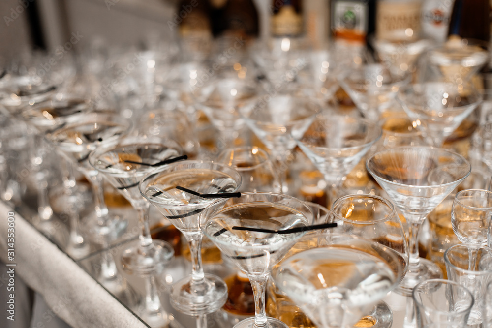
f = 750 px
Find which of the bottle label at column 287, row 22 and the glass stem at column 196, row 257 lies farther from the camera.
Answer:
the bottle label
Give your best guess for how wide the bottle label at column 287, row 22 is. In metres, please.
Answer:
0.060 metres
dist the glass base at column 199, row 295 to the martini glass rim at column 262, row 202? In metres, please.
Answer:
0.146 metres
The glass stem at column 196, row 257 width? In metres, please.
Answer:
0.011 metres
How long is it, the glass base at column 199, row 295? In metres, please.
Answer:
0.062 metres
